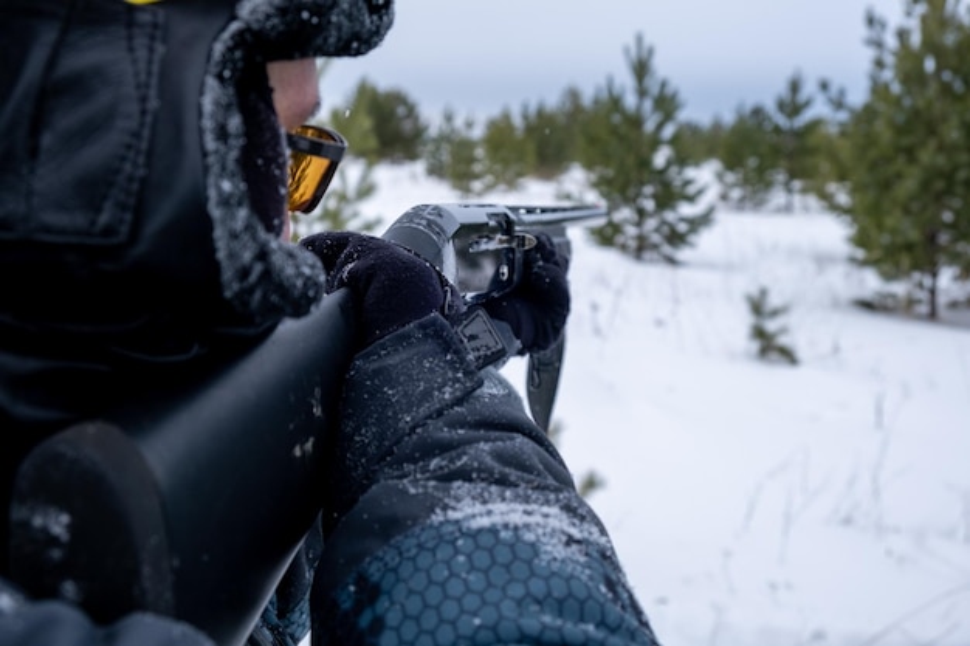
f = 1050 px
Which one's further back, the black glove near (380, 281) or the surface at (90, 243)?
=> black glove near (380, 281)
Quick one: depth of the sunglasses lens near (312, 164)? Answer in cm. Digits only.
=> 67.8
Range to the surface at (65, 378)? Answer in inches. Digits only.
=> 18.6
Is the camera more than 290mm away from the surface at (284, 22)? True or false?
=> True.
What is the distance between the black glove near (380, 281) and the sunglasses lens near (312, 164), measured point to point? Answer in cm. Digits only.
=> 8.9
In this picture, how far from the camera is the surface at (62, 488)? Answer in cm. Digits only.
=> 43.3
